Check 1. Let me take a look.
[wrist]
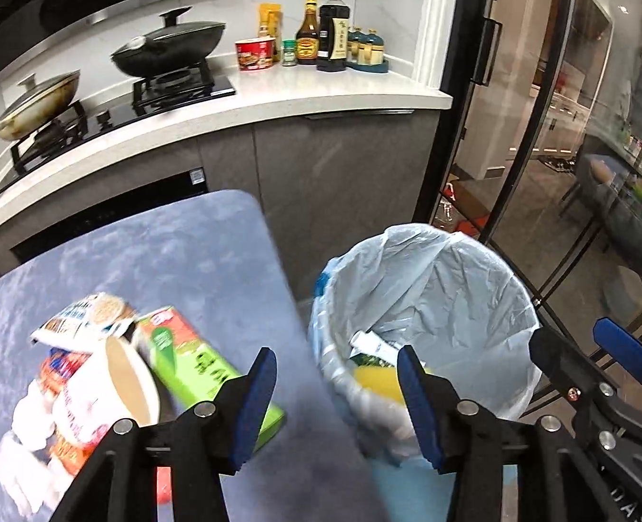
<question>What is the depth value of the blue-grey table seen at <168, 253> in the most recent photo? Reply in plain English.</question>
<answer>32.1cm, roughly.</answer>
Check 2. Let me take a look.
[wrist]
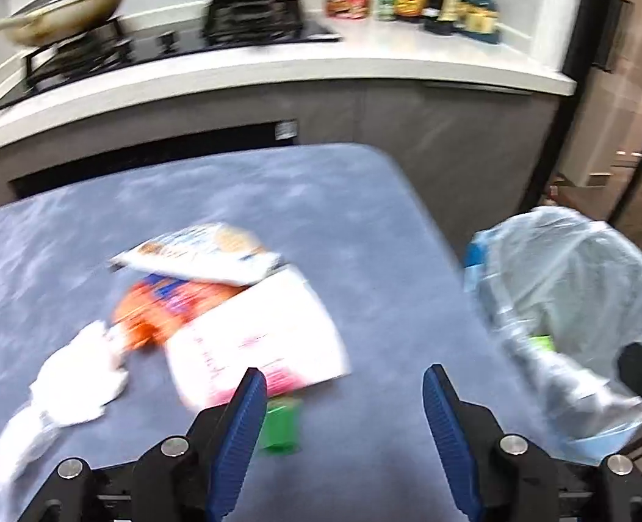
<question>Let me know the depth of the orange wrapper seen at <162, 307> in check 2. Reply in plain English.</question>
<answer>About 22.0cm from the camera.</answer>
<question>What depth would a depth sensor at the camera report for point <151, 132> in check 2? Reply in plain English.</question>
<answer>Looks like 57.4cm.</answer>
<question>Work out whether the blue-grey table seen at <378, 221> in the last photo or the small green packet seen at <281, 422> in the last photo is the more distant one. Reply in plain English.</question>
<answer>The blue-grey table is further.</answer>
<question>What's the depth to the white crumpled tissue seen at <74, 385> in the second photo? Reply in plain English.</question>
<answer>Estimated at 20.3cm.</answer>
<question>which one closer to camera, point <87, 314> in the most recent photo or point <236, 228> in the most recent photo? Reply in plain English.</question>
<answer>Point <87, 314> in the most recent photo is nearer the lens.</answer>
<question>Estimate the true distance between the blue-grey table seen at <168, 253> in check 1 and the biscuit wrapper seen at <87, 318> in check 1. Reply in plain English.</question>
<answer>The distance is about 13.3cm.</answer>
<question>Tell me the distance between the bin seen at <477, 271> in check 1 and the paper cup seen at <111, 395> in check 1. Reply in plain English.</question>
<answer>Roughly 39.2cm in a straight line.</answer>
